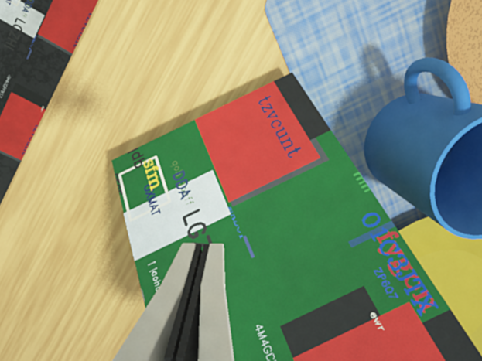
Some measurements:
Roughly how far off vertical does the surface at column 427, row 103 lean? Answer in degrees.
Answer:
~0 deg
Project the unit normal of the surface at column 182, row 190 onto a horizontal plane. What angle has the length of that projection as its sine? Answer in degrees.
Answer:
~51 deg
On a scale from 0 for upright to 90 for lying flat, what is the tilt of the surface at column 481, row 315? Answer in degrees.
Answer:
~89 deg
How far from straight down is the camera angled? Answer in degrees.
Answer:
~21 deg
